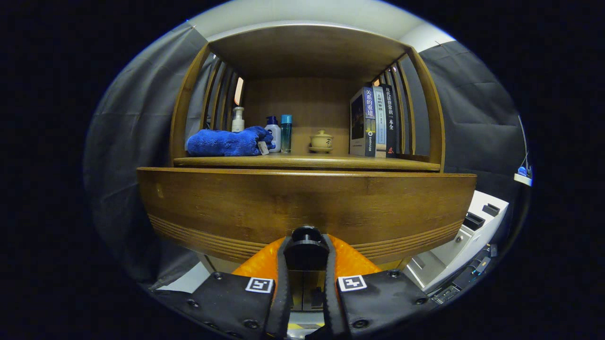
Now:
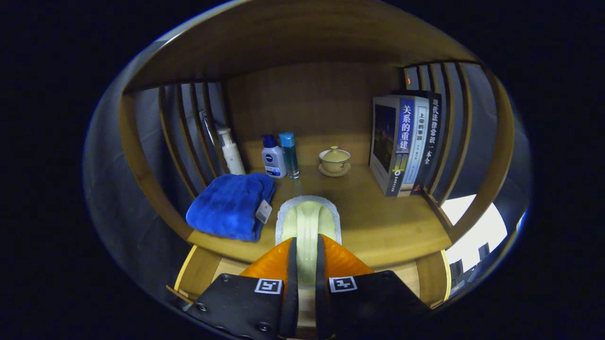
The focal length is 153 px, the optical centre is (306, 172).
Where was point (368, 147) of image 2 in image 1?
[348, 137]
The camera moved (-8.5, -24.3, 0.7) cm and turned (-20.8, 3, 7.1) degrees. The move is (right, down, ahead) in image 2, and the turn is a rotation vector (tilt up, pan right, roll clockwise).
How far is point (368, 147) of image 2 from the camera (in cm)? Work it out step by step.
Match in image 1: (348, 137)
Lens distortion: too large to triangulate
Estimated depth ≈ 42.5 cm
